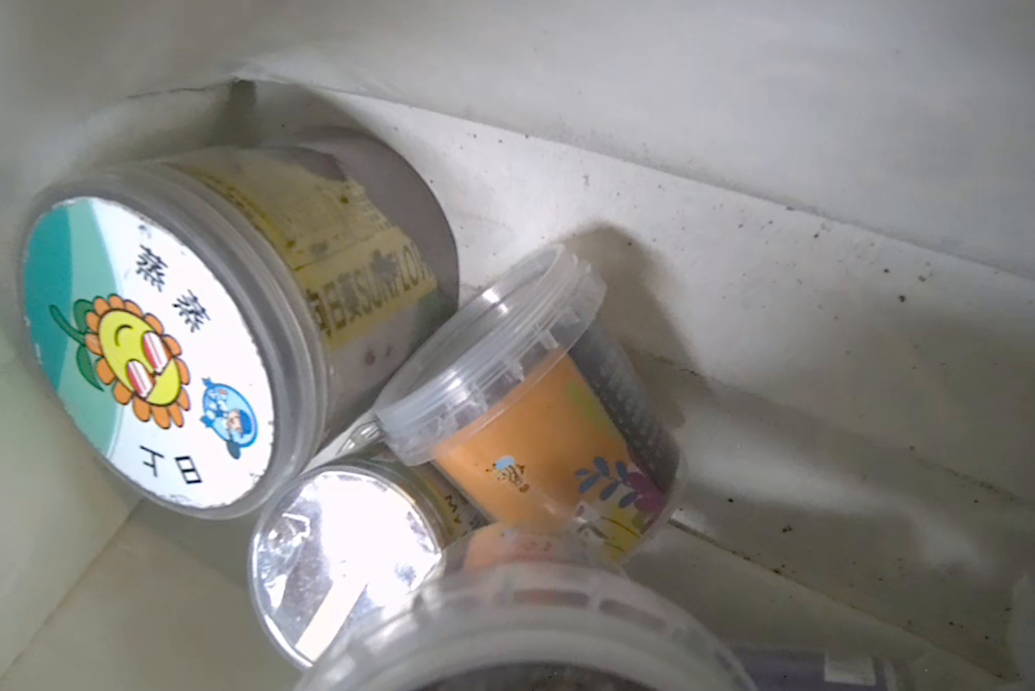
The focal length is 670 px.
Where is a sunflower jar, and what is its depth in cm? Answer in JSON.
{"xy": [239, 282], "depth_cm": 13.9}
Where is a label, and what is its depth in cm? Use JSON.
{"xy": [139, 332], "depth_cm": 15.1}
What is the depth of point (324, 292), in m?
0.15
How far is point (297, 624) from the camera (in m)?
0.16
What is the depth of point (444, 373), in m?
0.15
